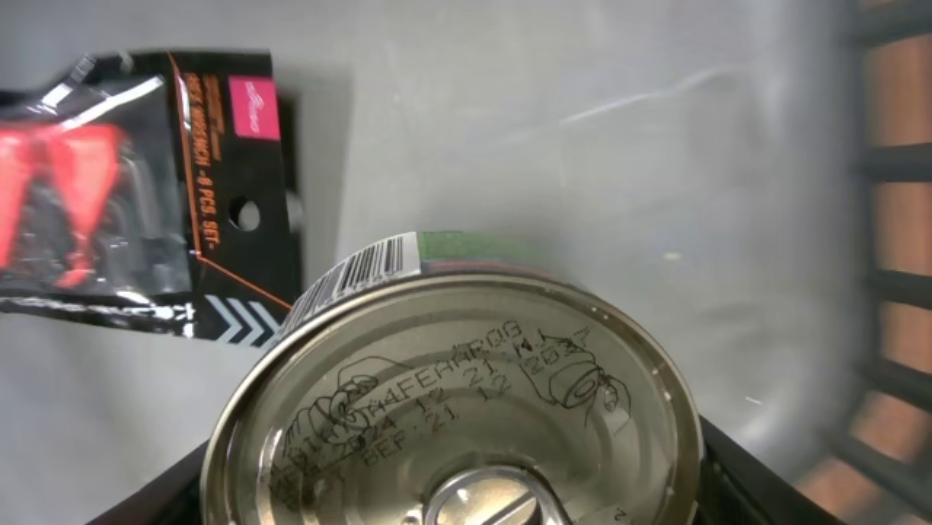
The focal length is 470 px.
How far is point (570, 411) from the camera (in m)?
0.07
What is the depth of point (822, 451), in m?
0.15
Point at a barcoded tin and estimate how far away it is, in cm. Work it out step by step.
Pixel: (457, 385)
Endpoints: (246, 378), (680, 378)
Apparent span = 680 - 246 = 434 px
Physical span ~ 6.5 cm
Distance = focal length * physical span / apparent span = 470 * 6.5 / 434 = 7.0 cm
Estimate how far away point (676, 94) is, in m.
0.14
